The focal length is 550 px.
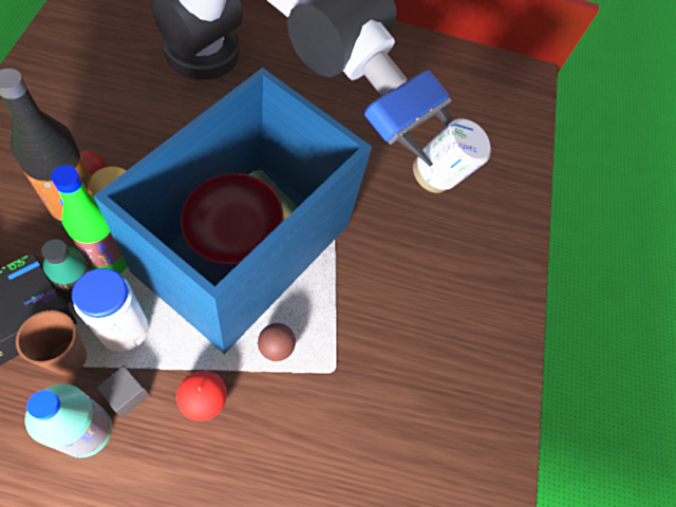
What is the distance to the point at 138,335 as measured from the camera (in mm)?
782

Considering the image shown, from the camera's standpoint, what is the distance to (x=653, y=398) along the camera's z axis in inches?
63.67

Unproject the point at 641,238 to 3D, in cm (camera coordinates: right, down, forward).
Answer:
(103.4, -5.2, 187.6)

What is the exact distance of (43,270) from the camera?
2.550 ft

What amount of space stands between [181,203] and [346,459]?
0.445 meters

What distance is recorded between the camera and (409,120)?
30.24 inches

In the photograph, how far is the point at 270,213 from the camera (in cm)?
80.3

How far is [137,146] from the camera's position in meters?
0.965

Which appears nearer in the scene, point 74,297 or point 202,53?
point 74,297

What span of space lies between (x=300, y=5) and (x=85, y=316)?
1.627 feet

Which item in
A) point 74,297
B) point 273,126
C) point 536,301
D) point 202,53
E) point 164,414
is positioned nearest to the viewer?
point 74,297

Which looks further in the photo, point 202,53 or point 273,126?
point 202,53

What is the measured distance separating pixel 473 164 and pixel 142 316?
0.506 meters

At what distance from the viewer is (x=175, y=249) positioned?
0.882 m

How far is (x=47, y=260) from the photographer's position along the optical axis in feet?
2.357

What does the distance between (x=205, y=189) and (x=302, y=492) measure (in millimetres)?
446

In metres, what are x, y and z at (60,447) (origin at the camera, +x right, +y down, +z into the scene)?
(-0.327, 0.228, 0.649)

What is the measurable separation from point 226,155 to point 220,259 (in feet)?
0.587

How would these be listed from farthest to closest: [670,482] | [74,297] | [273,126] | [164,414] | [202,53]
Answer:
[670,482], [202,53], [273,126], [164,414], [74,297]

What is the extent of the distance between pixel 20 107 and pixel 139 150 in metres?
0.316

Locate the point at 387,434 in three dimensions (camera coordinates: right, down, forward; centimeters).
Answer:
(7.1, 26.3, 80.0)

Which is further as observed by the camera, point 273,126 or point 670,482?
point 670,482

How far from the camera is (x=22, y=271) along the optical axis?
2.524ft
